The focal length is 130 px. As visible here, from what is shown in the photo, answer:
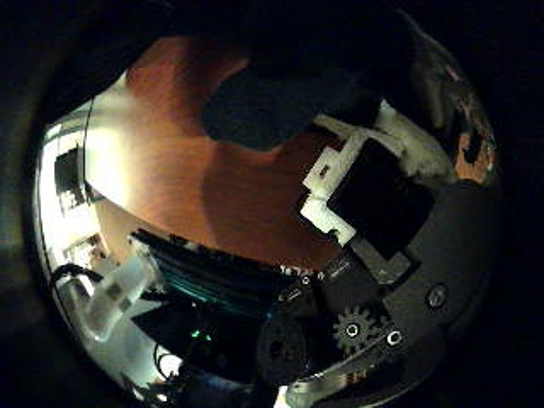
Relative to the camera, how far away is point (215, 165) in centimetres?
9.0

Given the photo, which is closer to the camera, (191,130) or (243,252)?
(191,130)

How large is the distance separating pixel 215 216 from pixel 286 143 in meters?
0.08

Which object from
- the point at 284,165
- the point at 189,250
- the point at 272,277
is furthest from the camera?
the point at 189,250

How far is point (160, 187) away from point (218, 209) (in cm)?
7.3

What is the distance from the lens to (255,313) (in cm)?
22.9

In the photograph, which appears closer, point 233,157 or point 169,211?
point 233,157

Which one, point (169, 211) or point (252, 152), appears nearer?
point (252, 152)

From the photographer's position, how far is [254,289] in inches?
7.93

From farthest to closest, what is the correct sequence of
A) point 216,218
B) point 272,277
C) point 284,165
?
1. point 272,277
2. point 216,218
3. point 284,165

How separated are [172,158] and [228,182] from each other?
2.41 inches

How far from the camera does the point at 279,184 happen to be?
0.09 m

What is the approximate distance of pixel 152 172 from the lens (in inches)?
4.09

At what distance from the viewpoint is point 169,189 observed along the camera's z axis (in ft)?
0.34

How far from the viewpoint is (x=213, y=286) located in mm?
221

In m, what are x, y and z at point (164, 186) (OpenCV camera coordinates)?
(-0.103, -0.015, 0.105)

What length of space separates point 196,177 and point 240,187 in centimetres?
4.0

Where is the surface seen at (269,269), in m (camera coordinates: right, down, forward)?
(0.004, 0.136, 0.236)

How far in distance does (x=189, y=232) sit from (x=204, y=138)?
9.0cm

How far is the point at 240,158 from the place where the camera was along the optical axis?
0.09 metres

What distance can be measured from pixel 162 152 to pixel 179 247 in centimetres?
24.9

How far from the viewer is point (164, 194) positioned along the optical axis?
0.11 m

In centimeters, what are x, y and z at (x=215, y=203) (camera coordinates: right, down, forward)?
(-4.3, 0.2, 10.0)
